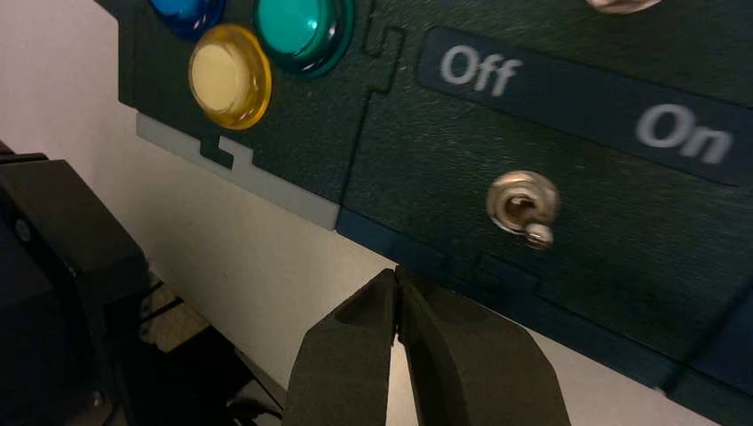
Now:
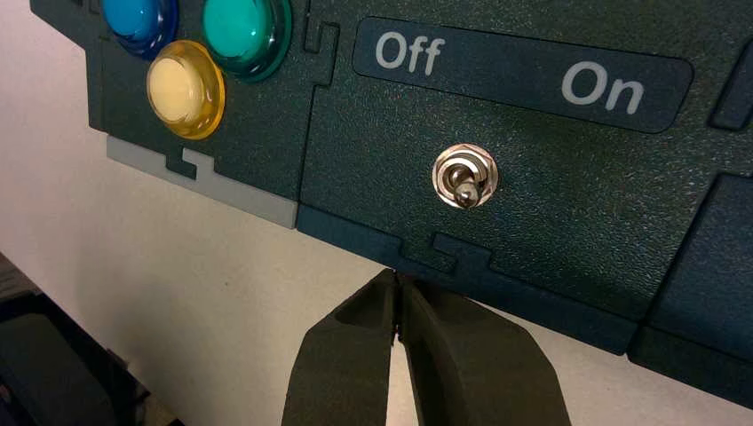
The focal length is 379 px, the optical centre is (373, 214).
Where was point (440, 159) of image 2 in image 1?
moved
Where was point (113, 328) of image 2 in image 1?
[133, 222]
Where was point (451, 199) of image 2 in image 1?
moved
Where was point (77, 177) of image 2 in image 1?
[94, 43]
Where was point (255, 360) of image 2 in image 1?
[299, 241]
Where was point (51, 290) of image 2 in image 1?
hidden
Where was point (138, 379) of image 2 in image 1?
[160, 278]
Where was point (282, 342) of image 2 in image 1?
hidden
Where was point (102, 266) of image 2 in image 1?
[122, 149]
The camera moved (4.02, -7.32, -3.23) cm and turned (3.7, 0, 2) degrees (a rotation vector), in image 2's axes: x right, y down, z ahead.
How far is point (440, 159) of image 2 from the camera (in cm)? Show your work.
Same point in image 1: it moved, so can't triangulate
Depth ≈ 9.9 cm
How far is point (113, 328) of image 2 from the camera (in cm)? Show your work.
Same point in image 1: (133, 222)
Lens distortion: small
Corrected for the turn = (133, 222) rotated by (-3.7, 0, -2) degrees = (133, 255)
Disparity in y = 255 - 328 = -73 px
Pixels from centre = 255 - 214 = 41 px
Depth = (focal length × move down - pixels from centre × move ahead) / disparity = (379 × (-7.32) - 41 × (-3.23)) / (-73) = (-2774.28 - (-132.43)) / (-73) = -2641.85 / (-73) = 36.2 cm
